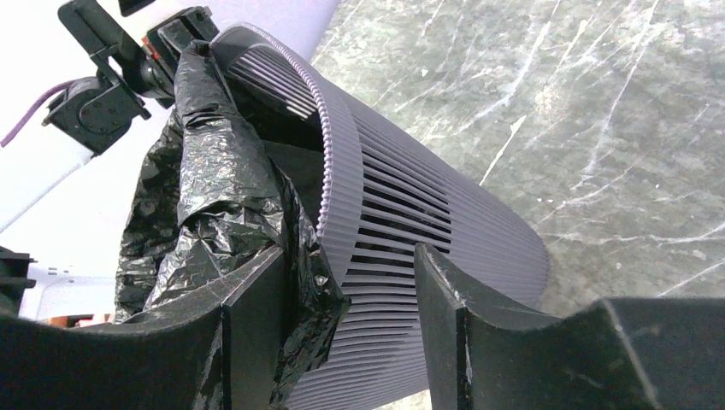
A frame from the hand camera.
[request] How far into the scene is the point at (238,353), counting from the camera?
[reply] 8.8 centimeters
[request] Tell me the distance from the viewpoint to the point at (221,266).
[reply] 14.3 centimeters
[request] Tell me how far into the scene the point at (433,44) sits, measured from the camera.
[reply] 53.6 centimeters
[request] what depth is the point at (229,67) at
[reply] 27.4 centimeters
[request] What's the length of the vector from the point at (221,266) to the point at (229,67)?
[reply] 18.7 centimeters
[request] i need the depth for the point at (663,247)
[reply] 30.3 centimeters
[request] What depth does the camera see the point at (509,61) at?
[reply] 44.2 centimeters
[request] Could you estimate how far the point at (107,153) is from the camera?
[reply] 68.7 centimeters
